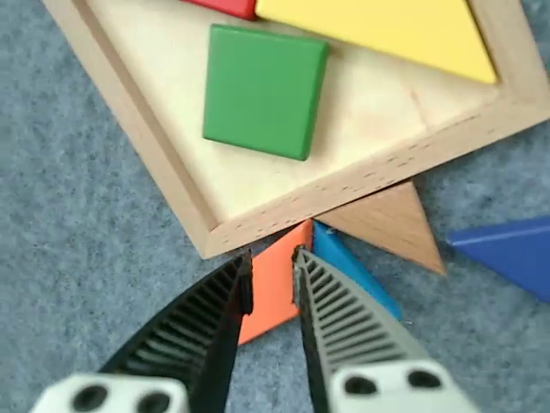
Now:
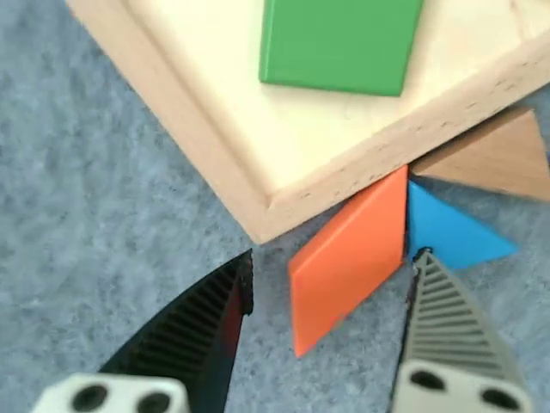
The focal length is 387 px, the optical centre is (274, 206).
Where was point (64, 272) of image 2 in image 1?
[68, 230]
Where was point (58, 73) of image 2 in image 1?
[83, 96]
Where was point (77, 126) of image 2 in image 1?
[89, 132]
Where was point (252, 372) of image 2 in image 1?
hidden
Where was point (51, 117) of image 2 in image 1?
[75, 123]
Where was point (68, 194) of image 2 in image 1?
[78, 176]
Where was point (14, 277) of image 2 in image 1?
[38, 225]
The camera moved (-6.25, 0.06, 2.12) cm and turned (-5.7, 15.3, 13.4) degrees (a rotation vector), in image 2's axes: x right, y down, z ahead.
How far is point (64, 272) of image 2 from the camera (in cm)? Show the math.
Same point in image 1: (68, 230)
Lens distortion: small
Without the rotation = (68, 230) rotated by (5.7, -15.3, -13.4) degrees = (-77, 263)
Disparity in x = -77 - 64 = -141 px
Pixels from centre = -77 - 274 = -351 px
Depth = (focal length × move right - pixels from centre × move ahead) / disparity = (387 × (-6.25) - (-351) × 2.12) / (-141) = (-2418.75 - (-744.12)) / (-141) = -1674.63 / (-141) = 11.9 cm
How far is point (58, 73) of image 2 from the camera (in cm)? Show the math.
Same point in image 1: (83, 96)
Lens distortion: small
Without the rotation = (83, 96) rotated by (5.7, -15.3, -13.4) degrees = (-111, 99)
Disparity in x = -111 - 58 = -169 px
Pixels from centre = -111 - 274 = -385 px
Depth = (focal length × move right - pixels from centre × move ahead) / disparity = (387 × (-6.25) - (-385) × 2.12) / (-169) = (-2418.75 - (-816.2)) / (-169) = -1602.55 / (-169) = 9.5 cm
